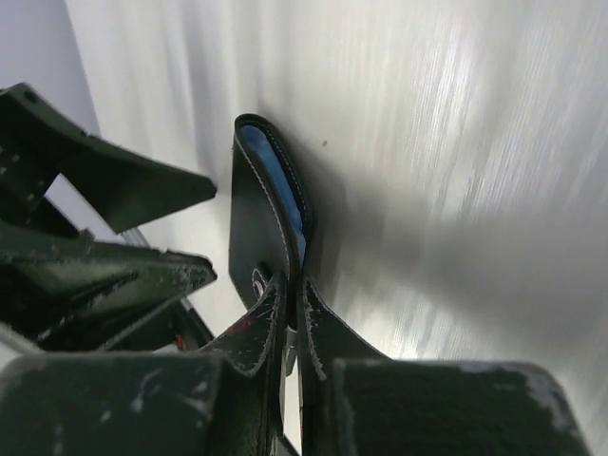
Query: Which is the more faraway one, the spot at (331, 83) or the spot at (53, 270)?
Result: the spot at (53, 270)
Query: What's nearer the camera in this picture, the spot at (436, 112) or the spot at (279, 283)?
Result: the spot at (436, 112)
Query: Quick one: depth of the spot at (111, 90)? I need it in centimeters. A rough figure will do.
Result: 43 centimetres
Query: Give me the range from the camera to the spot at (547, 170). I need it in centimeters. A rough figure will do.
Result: 8 centimetres
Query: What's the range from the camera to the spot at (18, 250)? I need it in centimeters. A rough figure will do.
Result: 14 centimetres
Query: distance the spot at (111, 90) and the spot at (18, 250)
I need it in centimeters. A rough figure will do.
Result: 35 centimetres
